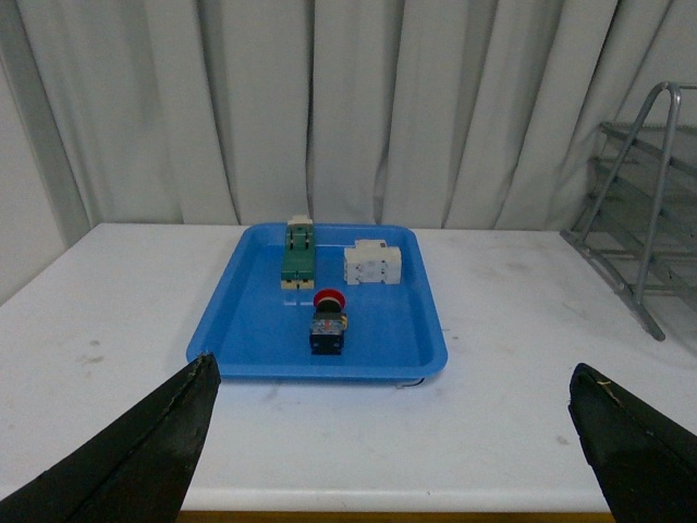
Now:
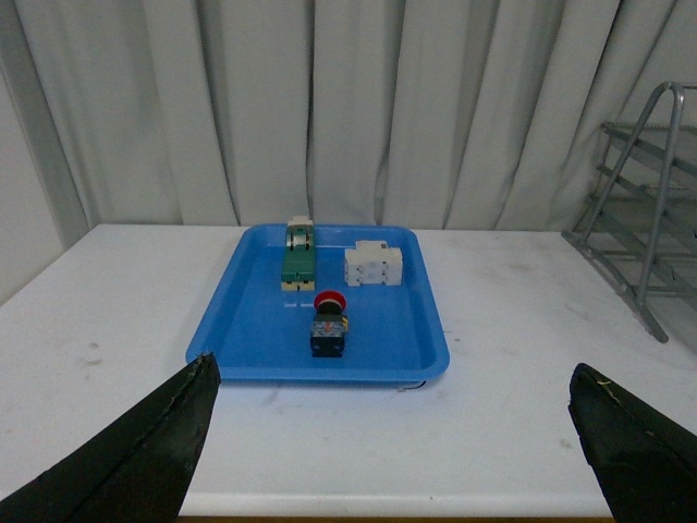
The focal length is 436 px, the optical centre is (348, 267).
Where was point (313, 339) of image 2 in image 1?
[312, 337]
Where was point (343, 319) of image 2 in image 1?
[342, 317]
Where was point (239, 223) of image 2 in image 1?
[239, 223]
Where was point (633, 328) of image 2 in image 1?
[630, 326]
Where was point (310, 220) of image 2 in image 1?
[310, 219]
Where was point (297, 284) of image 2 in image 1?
[297, 283]
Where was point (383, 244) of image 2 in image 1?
[383, 243]
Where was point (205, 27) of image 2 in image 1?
[205, 28]
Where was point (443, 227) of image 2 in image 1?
[442, 226]
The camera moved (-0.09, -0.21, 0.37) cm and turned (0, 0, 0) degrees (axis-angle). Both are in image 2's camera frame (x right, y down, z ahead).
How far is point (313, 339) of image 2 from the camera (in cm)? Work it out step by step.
Match in image 1: (312, 337)
Lens distortion: small
With the camera's turn undone = (312, 337) rotated by (0, 0, 0) degrees = (312, 337)
Disparity in y = 337 - 339 = -2 px, too small to triangulate
Estimated depth ~ 45.8 cm
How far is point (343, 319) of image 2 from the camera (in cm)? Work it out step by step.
Match in image 1: (342, 317)
Lens distortion: small
With the camera's turn undone = (342, 317) rotated by (0, 0, 0) degrees = (342, 317)
Disparity in y = 317 - 319 = -2 px, too small to triangulate
Estimated depth ~ 48.1 cm
